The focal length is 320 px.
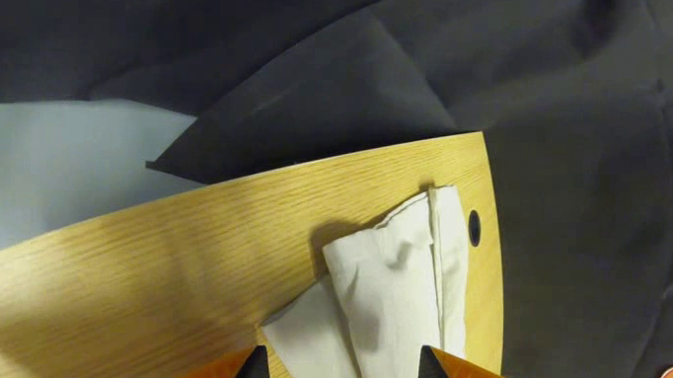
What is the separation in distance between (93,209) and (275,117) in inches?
22.38

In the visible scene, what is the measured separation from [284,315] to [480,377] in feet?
0.388

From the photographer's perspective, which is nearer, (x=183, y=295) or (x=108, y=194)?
(x=183, y=295)

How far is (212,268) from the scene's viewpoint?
0.153 metres

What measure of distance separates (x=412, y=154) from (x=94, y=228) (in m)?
0.291

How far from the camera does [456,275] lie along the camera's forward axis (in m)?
0.321

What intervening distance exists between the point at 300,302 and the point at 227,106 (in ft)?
1.712

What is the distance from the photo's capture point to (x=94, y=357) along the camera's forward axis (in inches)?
3.73

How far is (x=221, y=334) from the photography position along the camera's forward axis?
148mm

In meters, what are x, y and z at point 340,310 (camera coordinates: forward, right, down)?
(0.198, 0.003, 0.092)

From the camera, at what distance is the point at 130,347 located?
0.362 feet

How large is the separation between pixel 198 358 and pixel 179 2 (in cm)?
42.1

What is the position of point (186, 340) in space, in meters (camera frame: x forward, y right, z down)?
(0.133, -0.079, 0.087)

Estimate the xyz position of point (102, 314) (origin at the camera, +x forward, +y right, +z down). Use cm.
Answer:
(10.5, -11.0, 6.2)

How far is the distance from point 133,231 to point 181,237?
25 mm

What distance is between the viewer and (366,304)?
192 millimetres

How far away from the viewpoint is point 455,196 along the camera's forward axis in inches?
13.27

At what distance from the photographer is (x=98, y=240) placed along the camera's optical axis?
0.112 meters

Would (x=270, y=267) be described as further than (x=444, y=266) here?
No

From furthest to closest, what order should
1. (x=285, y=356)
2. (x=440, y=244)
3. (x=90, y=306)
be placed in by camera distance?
(x=440, y=244), (x=285, y=356), (x=90, y=306)

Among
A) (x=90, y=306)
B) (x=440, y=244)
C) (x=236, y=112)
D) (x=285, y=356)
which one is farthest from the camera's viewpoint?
(x=236, y=112)

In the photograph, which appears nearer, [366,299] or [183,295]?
[183,295]

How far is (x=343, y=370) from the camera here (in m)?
0.189
